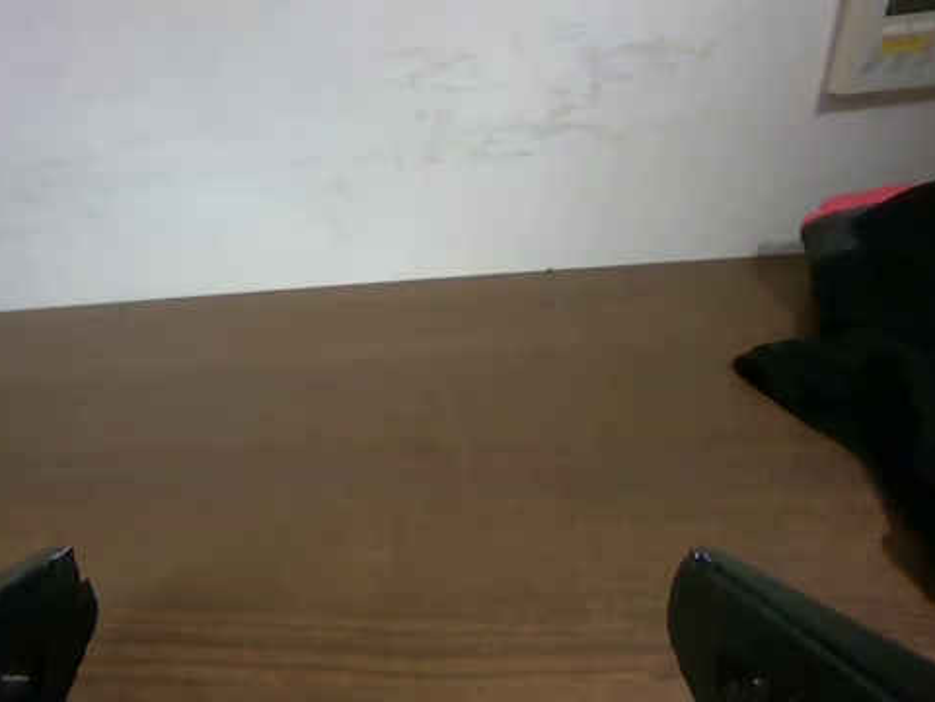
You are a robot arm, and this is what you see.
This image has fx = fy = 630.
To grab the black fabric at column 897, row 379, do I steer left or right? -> right
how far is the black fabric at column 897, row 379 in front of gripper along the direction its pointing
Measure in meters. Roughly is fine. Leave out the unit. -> 0.24
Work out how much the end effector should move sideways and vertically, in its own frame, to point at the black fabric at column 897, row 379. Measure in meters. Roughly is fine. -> right 0.28, then down 0.09
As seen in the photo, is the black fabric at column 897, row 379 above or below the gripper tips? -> above
